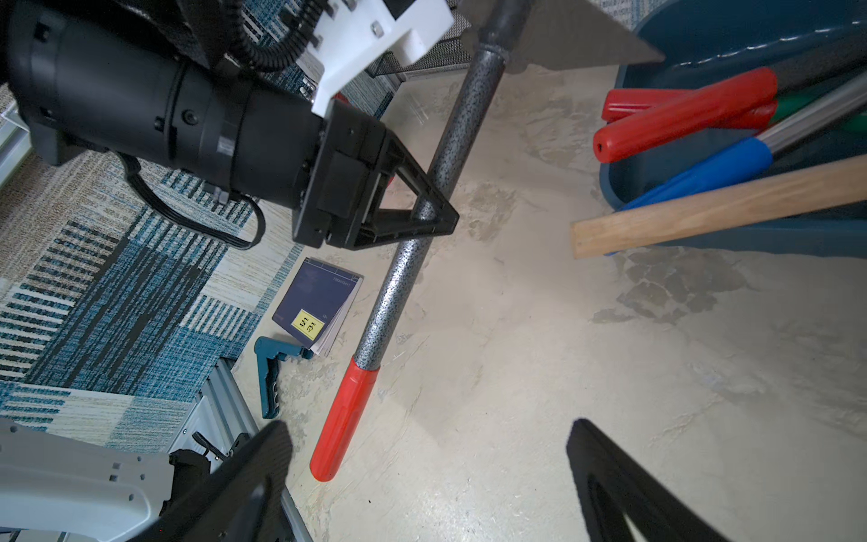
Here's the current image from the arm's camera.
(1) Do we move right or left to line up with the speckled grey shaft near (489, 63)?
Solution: I'm going with right.
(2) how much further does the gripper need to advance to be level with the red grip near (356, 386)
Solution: 11.9 cm along the approach axis.
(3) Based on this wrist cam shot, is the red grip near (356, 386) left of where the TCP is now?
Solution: yes
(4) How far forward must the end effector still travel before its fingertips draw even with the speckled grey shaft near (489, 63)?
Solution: Close to 17.6 cm.
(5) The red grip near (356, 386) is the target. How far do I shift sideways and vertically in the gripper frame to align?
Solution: Aligning the claw with the red grip near (356, 386) in the gripper's own frame takes 6.0 cm to the left and 10.4 cm down.
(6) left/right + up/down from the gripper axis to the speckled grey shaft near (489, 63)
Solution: You'd move 3.8 cm to the right and 11.1 cm up.
